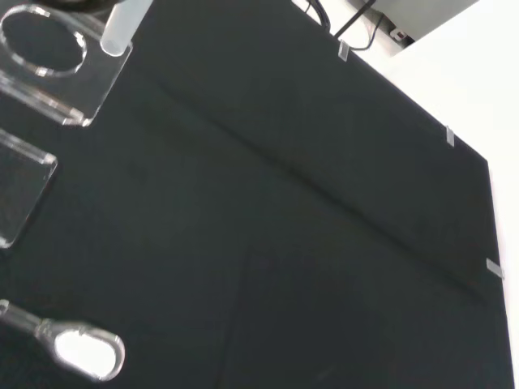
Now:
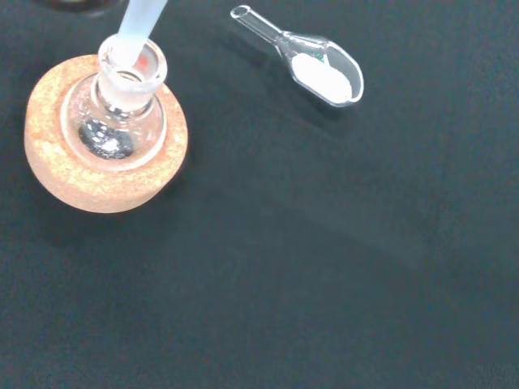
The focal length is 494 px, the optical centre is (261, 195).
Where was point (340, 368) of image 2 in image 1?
out of view
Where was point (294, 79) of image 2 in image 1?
[58, 357]
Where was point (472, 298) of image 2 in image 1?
out of view
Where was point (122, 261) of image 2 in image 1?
out of view
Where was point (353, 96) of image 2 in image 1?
[116, 367]
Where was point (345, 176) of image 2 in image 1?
out of view
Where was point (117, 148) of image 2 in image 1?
out of view
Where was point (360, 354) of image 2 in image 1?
out of view
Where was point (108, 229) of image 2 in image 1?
out of view
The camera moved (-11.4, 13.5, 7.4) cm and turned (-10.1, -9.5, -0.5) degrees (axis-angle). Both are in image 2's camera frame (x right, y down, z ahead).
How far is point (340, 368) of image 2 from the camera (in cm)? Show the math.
Same point in image 1: out of view, so can't triangulate
Depth by eye ≈ 30.7 cm
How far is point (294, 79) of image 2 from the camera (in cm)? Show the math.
Same point in image 1: (58, 357)
Lens distortion: small
Corrected for the turn = (58, 357) rotated by (10.1, 9.5, 0.5) degrees = (153, 258)
Parallax in y = 258 - 79 = 179 px
Pixels from centre = 258 - 195 = 63 px
Depth = (focal length * move down - pixels from centre * move ahead) / parallax = (494 * 13.5 - 63 * 7.4) / 179 = (6669 - 466.2) / 179 = 6202.8 / 179 = 34.7 cm
